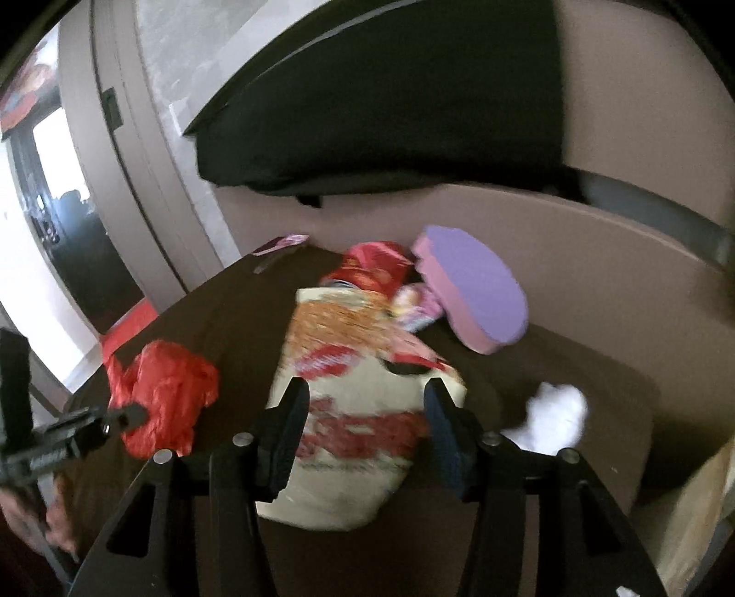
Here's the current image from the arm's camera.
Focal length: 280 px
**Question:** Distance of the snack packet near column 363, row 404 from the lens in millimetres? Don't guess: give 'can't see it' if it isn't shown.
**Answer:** Approximately 148 mm

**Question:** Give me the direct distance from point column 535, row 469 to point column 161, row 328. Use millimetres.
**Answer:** Approximately 449 mm

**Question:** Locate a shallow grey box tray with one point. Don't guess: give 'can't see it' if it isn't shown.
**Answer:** can't see it

